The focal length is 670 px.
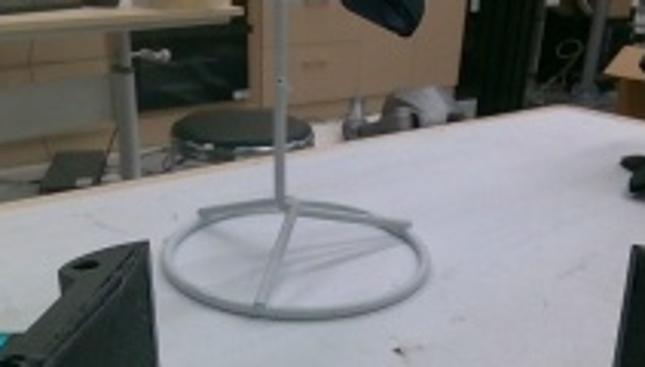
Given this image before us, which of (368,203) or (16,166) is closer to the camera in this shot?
(368,203)

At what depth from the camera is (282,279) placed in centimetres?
32.2

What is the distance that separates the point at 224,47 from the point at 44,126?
1.258m

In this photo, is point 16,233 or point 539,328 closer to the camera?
point 539,328

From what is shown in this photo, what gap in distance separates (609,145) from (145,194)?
400 millimetres

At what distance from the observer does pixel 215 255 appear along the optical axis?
0.347 m

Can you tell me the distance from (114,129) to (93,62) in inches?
11.92

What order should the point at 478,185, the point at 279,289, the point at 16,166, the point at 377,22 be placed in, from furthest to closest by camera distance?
the point at 16,166, the point at 478,185, the point at 279,289, the point at 377,22

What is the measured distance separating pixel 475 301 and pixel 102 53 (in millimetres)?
2453

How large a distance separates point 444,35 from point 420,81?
27.3 centimetres

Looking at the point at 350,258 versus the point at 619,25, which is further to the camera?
the point at 619,25

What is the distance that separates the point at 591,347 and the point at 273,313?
13.5cm

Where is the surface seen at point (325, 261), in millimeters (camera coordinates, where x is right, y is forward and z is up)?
(1, 343, -41)

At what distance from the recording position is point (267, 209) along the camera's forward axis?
1.318ft

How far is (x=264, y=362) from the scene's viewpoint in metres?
0.254

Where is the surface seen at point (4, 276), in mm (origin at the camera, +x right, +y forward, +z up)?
(-154, 317, -45)

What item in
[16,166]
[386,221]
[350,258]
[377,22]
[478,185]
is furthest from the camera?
[16,166]

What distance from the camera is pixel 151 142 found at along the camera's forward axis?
115.48 inches

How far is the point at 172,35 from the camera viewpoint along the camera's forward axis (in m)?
2.846

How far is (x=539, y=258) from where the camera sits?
0.355 meters

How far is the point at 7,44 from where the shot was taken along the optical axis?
7.760ft

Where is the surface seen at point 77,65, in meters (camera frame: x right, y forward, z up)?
(-0.900, 2.493, 0.427)

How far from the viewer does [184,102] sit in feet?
9.818
